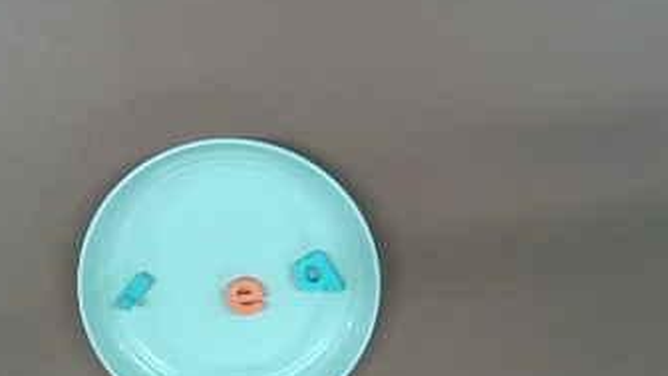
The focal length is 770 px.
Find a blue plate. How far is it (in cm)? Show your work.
Position in the image: (211, 215)
Endpoints: (78, 284), (378, 284)
Apparent size = 378 - 78 = 300 px
True size ~ 19.8 cm
Distance = focal length * true size / apparent size = 770 * 19.8 / 300 = 50.8 cm
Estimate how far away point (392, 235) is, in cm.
52.3
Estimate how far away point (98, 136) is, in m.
0.514
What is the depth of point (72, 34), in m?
0.504
